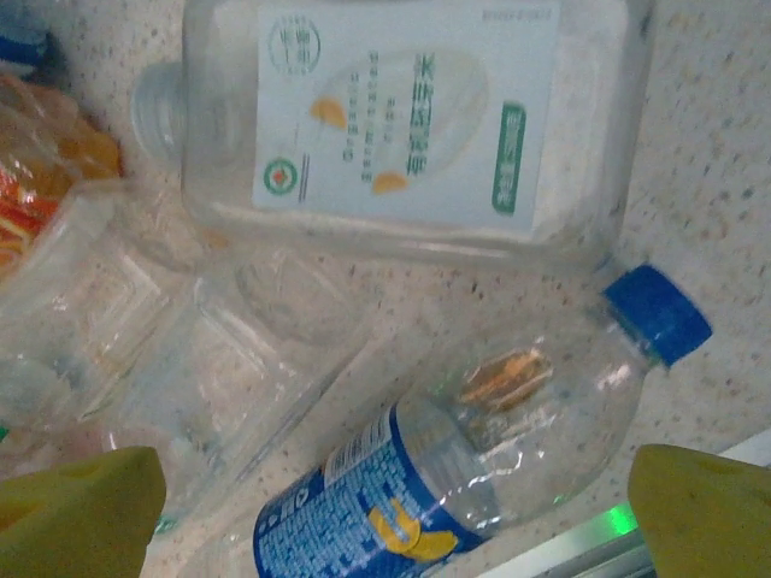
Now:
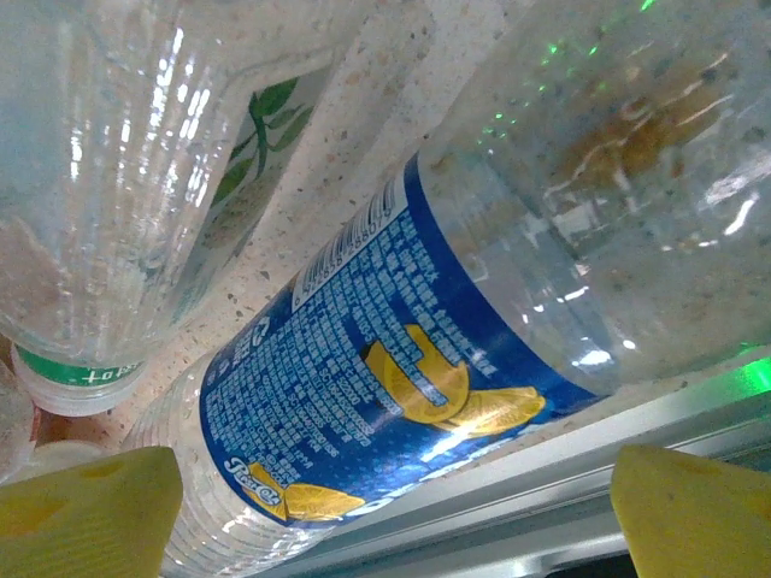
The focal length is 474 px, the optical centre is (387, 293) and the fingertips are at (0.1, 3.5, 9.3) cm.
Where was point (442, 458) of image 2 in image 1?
[406, 575]
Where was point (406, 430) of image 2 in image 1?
[387, 557]
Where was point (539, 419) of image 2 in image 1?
[456, 550]
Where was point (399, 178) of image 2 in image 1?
[386, 418]
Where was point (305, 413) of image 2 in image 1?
[330, 548]
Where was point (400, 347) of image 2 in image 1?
[386, 510]
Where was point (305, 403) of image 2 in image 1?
[331, 542]
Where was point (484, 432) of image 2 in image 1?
[428, 559]
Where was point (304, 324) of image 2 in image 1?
[333, 495]
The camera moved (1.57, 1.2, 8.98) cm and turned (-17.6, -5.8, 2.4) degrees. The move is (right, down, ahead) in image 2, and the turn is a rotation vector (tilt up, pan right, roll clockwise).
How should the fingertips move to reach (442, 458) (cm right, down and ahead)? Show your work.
In image 1: (406, 575)
Lens distortion: small
Corrected for the turn = (406, 575) rotated by (17.6, 5.8, -2.4) degrees = (457, 404)
Disparity in y = 404 - 458 = -54 px
Pixels from centre = 404 - 293 = 111 px
Depth = (focal length * move down - pixels from centre * move ahead) / disparity = (474 * 1.2 - 111 * 8.98) / (-54) = (568.8 - 996.78) / (-54) = -427.98 / (-54) = 7.9 cm
Right of the camera = (x - centre x) * depth / focal length = (442 - 387) * 7.9 / 474 = 0.9 cm
Down from the camera = (y - centre y) * depth / focal length = (458 - 293) * 7.9 / 474 = 2.8 cm
Offset = (right, down, depth) - fingertips = (0.9, 2.8, 7.9) - (0.1, 3.5, 9.3) = (0.8, -0.7, -1.4) cm
Between the fingers? maybe
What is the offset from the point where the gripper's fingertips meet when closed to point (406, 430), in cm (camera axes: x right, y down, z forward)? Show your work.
In image 1: (387, 557)
Lens distortion: too large to triangulate
Depth: about 8.1 cm
Right of the camera = (x - centre x) * depth / focal length = (406 - 387) * 8.1 / 474 = 0.3 cm
Down from the camera = (y - centre y) * depth / focal length = (430 - 293) * 8.1 / 474 = 2.3 cm
Offset = (right, down, depth) - fingertips = (0.3, 2.3, 8.1) - (0.1, 3.5, 9.3) = (0.2, -1.2, -1.2) cm
Between the fingers? maybe
